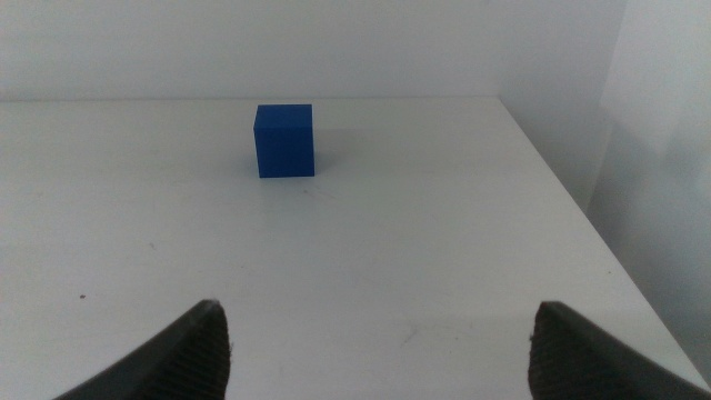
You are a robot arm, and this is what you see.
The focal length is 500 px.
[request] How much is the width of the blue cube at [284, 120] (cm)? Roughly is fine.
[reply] 5 cm
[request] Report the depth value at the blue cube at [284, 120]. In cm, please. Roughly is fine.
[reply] 45 cm
